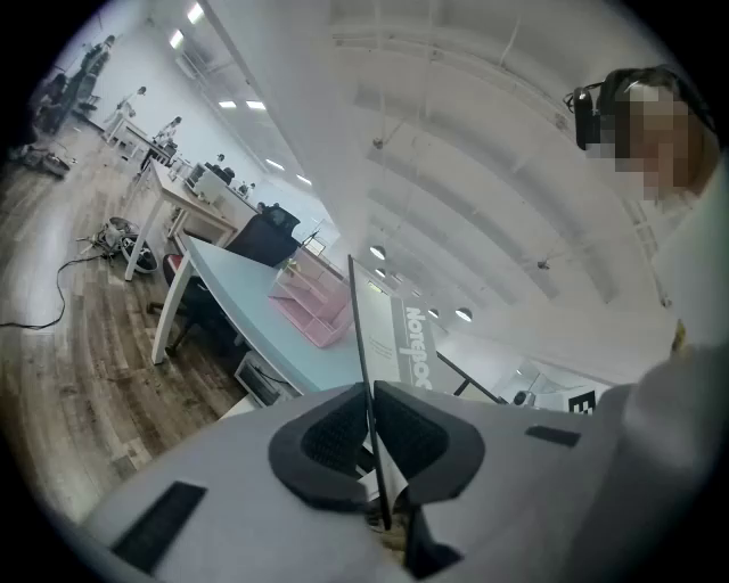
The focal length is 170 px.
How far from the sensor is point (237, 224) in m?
1.341

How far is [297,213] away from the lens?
17.198ft

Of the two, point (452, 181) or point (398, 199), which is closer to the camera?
point (452, 181)

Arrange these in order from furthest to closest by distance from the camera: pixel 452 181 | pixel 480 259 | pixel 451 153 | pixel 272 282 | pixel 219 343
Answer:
pixel 480 259, pixel 452 181, pixel 451 153, pixel 219 343, pixel 272 282

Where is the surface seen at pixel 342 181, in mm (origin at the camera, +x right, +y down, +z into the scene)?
(-596, -2669, 3684)

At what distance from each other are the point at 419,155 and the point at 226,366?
12.272 ft

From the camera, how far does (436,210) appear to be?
3.566 m

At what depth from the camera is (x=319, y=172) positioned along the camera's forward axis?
306.2 centimetres

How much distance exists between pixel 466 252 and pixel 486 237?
84.0 cm

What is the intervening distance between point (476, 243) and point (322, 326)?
4.102m

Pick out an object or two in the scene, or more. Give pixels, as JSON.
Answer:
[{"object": "notebook", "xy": [393, 336]}]

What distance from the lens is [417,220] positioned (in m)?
4.320

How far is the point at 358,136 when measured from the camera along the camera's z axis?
279.8 centimetres

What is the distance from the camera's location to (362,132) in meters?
2.765

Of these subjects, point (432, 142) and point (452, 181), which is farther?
point (452, 181)

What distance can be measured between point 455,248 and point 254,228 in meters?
4.424

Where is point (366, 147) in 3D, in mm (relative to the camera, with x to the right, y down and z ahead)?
(-22, -3224, 3144)

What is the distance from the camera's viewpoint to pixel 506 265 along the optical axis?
324.4cm
